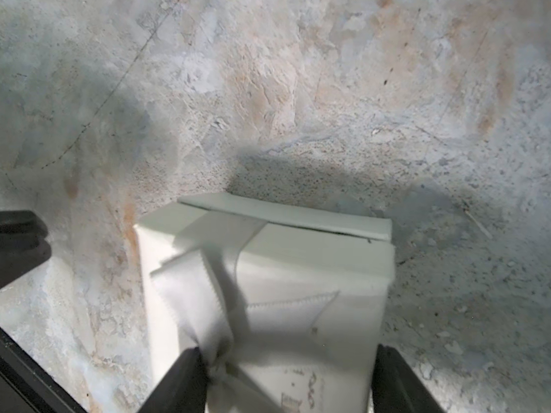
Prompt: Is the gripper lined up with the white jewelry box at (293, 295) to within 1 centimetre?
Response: nope

